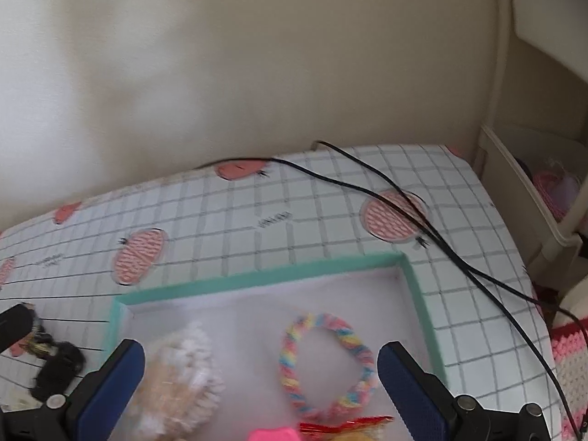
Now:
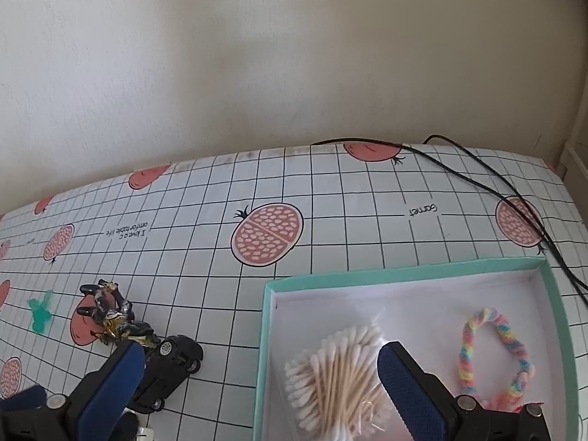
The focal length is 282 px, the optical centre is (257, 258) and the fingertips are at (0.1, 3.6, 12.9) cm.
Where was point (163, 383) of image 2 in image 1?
[59, 380]
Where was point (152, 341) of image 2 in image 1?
[49, 346]
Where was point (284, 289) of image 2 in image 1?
[131, 302]
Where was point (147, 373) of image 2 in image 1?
[43, 370]
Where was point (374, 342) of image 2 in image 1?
[180, 345]
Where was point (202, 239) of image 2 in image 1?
[94, 265]
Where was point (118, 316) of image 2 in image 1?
[33, 330]
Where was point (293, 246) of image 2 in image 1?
[154, 266]
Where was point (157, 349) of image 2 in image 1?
[49, 352]
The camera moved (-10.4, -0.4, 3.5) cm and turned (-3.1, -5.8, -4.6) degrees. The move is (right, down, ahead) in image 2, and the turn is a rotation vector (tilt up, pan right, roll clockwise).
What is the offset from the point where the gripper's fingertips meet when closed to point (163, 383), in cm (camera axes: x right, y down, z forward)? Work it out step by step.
In image 1: (59, 380)
Lens distortion: too large to triangulate
Estimated depth ≈ 18.2 cm
Right of the camera ≈ -6.9 cm
Down from the camera ≈ 9.1 cm
Offset = (right, down, depth) - fingertips = (-6.9, 9.1, 18.2) - (0.1, 3.6, 12.9) = (-7.0, 5.5, 5.3) cm
Between the fingers? no
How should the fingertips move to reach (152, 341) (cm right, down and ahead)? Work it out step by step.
In image 1: (49, 346)
Lens distortion: too large to triangulate
Estimated depth ≈ 20.2 cm
Right of the camera ≈ -8.2 cm
Down from the camera ≈ 6.5 cm
Offset = (right, down, depth) - fingertips = (-8.2, 6.5, 20.2) - (0.1, 3.6, 12.9) = (-8.3, 2.9, 7.3) cm
Between the fingers? no
